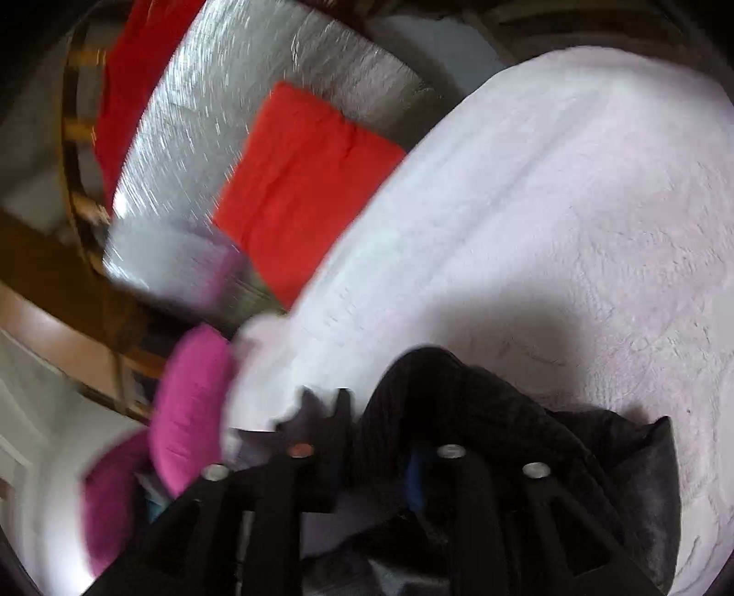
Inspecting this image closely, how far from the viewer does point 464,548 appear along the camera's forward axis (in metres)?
0.042

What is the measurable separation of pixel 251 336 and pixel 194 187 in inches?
17.64

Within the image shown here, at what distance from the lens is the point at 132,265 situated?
660 millimetres

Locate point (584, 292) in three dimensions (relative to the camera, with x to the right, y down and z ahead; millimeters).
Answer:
(107, -15, 112)

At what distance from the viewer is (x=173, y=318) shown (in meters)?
0.839

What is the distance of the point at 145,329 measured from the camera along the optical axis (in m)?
0.753

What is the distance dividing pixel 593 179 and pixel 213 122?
74.0 cm

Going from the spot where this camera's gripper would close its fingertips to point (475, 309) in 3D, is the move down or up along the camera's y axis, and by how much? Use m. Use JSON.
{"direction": "up", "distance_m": 0.045}

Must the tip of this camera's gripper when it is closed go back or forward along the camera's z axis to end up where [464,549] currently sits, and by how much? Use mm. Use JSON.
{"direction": "back", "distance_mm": 88}

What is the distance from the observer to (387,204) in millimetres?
343

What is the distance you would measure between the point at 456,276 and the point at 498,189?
0.081 meters

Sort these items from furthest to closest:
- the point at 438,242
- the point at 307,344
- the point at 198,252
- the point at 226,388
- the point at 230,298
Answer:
the point at 230,298 > the point at 198,252 > the point at 226,388 > the point at 307,344 > the point at 438,242

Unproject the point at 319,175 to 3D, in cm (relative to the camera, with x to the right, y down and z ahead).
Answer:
(-9.5, -27.1, 46.4)

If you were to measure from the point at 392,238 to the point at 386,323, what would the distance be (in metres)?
0.105

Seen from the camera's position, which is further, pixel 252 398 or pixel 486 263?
pixel 252 398

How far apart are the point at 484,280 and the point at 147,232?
0.892 m

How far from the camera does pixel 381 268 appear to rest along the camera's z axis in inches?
11.30

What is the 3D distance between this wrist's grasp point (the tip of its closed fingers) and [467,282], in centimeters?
10.6

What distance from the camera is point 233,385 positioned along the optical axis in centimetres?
47.6

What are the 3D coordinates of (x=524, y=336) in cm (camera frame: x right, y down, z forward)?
(8.2, 0.7, 13.5)

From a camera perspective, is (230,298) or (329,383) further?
(230,298)

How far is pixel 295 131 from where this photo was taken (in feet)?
1.508

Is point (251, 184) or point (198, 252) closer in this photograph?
point (251, 184)

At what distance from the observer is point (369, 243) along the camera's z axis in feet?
1.101

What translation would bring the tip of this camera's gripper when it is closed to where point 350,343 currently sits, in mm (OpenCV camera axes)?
(-22, -16, 155)

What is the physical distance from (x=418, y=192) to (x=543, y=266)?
0.650 feet

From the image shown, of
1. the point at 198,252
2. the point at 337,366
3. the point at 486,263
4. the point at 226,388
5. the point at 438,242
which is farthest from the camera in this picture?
the point at 198,252
